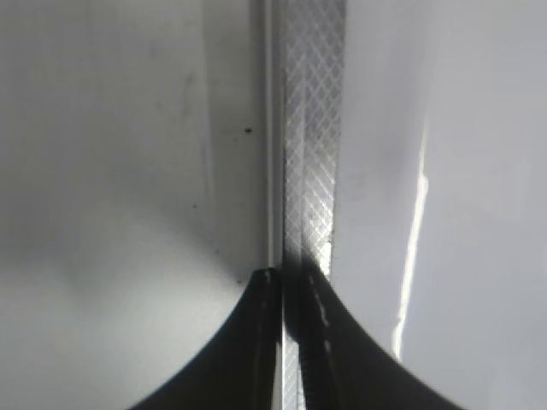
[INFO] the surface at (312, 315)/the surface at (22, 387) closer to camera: The surface at (312, 315).
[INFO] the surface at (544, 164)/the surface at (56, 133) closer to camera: The surface at (56, 133).
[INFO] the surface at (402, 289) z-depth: 14.8 cm.
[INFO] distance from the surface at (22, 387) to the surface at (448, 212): 14.2 cm.
